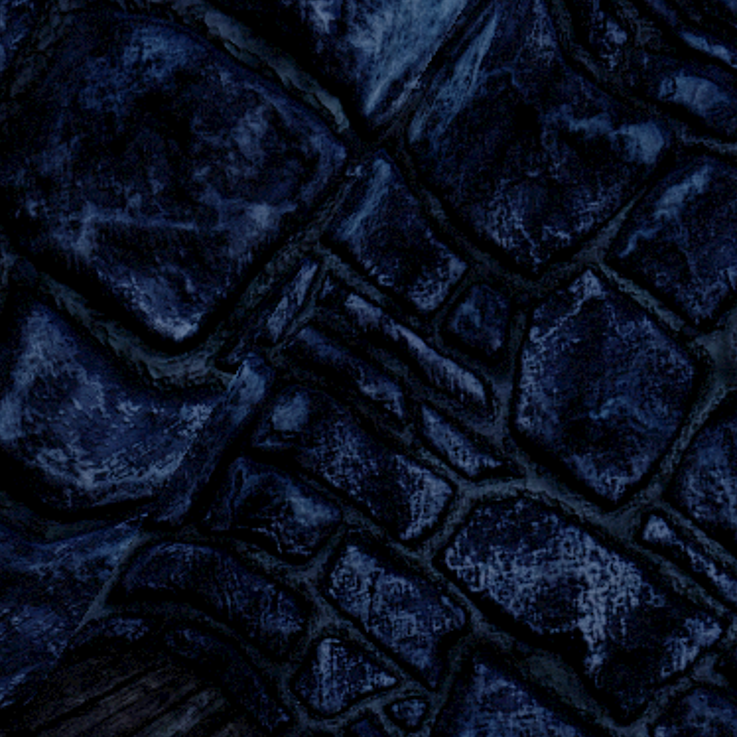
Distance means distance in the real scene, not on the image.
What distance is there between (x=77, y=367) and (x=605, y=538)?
209cm

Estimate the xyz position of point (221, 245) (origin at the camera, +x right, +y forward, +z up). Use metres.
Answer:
(-0.31, 1.46, 0.25)

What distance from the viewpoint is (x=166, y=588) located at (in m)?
2.81

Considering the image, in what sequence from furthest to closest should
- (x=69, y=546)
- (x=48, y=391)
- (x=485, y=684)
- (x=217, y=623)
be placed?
(x=217, y=623), (x=485, y=684), (x=69, y=546), (x=48, y=391)

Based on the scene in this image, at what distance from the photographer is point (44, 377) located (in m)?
1.46

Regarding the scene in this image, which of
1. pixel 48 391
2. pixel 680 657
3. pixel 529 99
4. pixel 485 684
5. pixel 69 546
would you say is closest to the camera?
pixel 48 391

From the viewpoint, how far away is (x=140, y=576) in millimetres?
2676

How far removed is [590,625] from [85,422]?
2112 mm

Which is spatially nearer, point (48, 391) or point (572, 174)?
point (48, 391)

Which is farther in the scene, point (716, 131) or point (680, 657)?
point (716, 131)

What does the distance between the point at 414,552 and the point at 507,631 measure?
533 millimetres

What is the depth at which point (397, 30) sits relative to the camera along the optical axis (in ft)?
4.86

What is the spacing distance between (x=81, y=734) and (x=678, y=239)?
297 cm

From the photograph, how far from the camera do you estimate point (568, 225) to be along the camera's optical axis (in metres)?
2.77

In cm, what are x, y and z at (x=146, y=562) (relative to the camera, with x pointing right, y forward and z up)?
(-93, 264, -83)

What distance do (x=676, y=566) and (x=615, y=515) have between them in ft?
1.05

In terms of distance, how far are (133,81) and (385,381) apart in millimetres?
1631

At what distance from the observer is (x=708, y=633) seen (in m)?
2.35

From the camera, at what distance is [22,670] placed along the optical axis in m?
1.78

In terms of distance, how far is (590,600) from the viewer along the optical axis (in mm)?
2507

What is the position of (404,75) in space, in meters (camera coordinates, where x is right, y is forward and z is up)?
(0.09, 1.61, 0.67)

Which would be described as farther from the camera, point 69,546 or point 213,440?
point 213,440

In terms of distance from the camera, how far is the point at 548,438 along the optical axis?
266 centimetres
